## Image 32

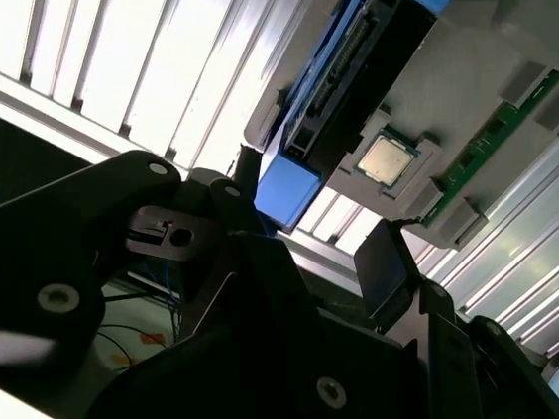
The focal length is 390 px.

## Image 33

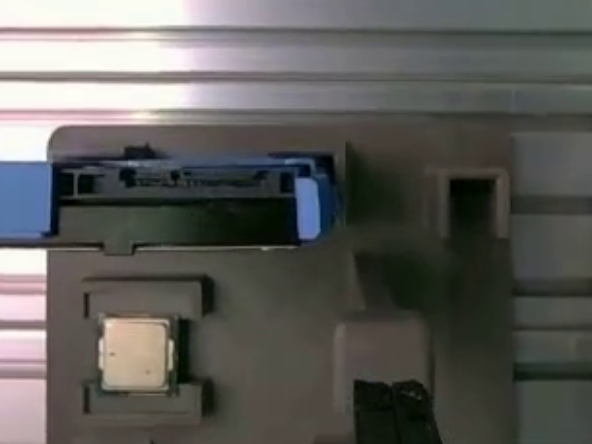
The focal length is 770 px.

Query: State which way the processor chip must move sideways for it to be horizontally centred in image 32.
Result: left
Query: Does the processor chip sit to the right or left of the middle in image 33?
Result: left
